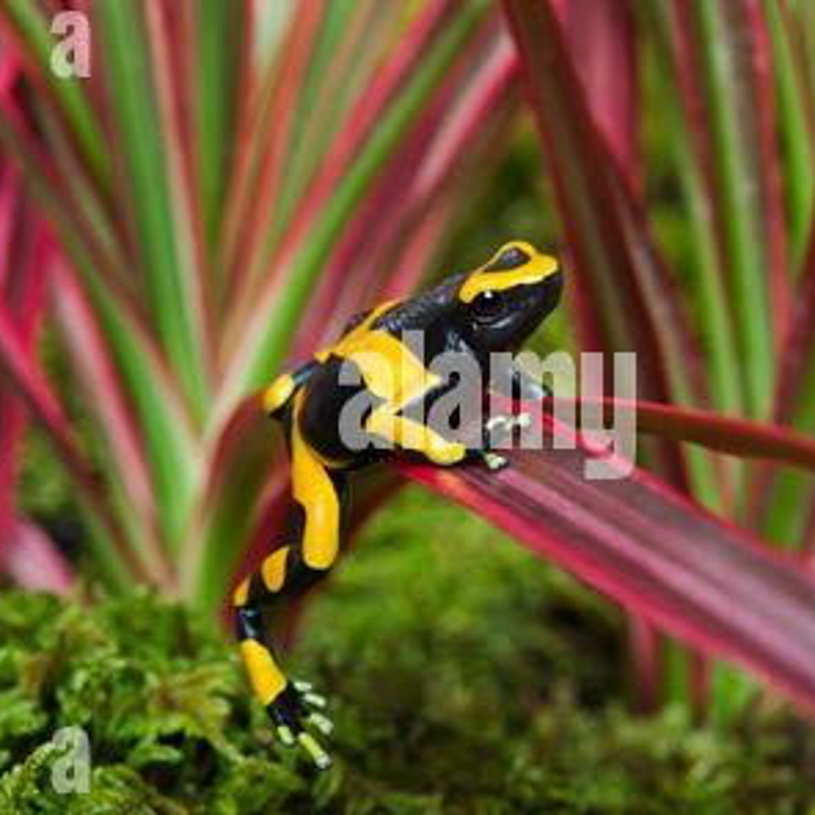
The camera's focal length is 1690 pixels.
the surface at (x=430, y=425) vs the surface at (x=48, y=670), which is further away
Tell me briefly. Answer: The surface at (x=48, y=670) is the farther one.
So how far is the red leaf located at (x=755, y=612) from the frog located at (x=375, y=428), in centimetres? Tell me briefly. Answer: Close to 3.5cm.
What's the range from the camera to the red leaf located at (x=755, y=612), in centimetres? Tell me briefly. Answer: I'd estimate 13.9cm.
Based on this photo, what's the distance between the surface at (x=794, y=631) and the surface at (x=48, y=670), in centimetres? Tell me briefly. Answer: Approximately 7.1cm.
